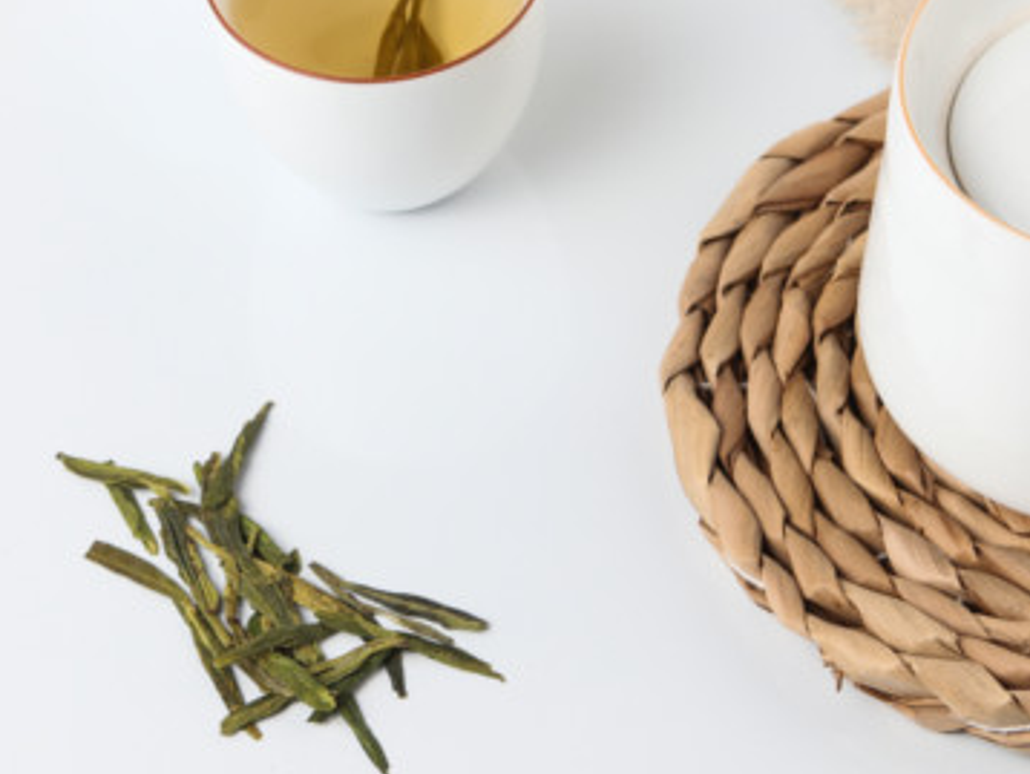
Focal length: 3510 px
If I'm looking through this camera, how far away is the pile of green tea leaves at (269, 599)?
~74.1 centimetres.

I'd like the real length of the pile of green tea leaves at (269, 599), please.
~10.3 centimetres.

